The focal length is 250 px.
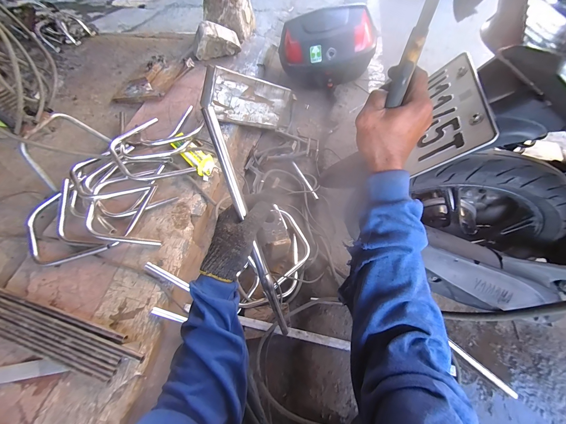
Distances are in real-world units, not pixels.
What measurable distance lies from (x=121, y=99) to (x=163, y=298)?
3.460ft

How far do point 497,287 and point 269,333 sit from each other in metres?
0.58

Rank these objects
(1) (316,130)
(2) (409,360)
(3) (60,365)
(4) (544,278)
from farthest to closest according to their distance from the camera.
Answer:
(1) (316,130) → (3) (60,365) → (4) (544,278) → (2) (409,360)

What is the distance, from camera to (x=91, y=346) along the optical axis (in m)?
0.66

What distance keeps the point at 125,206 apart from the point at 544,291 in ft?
3.82

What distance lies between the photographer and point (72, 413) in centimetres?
60.3

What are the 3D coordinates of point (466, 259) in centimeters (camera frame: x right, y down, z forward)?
(33.3, 8.7, 45.1)

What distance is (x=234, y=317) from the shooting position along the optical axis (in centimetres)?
37.0

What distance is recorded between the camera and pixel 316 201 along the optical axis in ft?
3.47

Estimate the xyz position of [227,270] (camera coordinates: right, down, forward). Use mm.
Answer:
(-81, 87, 365)

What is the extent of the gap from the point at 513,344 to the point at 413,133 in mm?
827

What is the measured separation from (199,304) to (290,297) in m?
0.57

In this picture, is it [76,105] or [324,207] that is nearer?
[324,207]

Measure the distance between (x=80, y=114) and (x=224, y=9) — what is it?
0.99 meters

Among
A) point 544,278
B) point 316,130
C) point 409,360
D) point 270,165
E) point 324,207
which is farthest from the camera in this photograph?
point 316,130

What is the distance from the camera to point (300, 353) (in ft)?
2.49

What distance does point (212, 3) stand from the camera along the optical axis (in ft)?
4.70

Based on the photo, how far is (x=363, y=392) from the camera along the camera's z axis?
0.842ft

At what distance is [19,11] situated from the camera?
4.454ft

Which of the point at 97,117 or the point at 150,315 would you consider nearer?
the point at 150,315

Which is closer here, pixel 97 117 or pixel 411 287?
pixel 411 287

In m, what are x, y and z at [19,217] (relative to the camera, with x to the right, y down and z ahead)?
(-0.931, 0.018, 0.877)

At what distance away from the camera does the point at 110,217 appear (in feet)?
2.87
